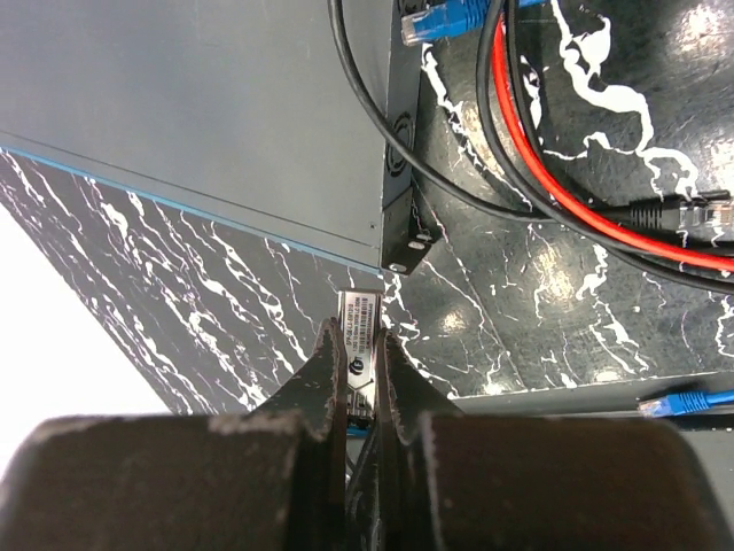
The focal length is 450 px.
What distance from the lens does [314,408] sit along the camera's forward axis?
0.081 metres

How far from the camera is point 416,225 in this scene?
0.310 meters

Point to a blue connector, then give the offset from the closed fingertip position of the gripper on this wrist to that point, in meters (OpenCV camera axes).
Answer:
(442, 21), offset (0.034, -0.139, 0.056)

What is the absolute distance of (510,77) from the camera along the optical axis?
21.8 cm

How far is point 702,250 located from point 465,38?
6.53 inches

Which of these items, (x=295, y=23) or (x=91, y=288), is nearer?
(x=295, y=23)

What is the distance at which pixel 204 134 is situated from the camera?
30.1cm

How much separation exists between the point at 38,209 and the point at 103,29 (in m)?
0.377

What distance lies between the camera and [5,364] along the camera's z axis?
61.8 centimetres

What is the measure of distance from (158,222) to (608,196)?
406mm

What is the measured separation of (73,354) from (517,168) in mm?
706

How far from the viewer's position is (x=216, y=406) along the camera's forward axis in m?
0.618

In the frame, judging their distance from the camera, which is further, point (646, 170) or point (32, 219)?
point (32, 219)

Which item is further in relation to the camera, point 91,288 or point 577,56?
point 91,288

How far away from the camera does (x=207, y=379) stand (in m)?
0.587

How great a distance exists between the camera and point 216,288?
46.7 centimetres

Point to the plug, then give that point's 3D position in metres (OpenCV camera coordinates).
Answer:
(358, 327), at (-0.004, 0.014, 0.138)

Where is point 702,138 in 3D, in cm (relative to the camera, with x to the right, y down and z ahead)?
(15.6, -6.7, 20.9)

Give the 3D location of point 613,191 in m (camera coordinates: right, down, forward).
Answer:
(0.130, -0.048, 0.239)
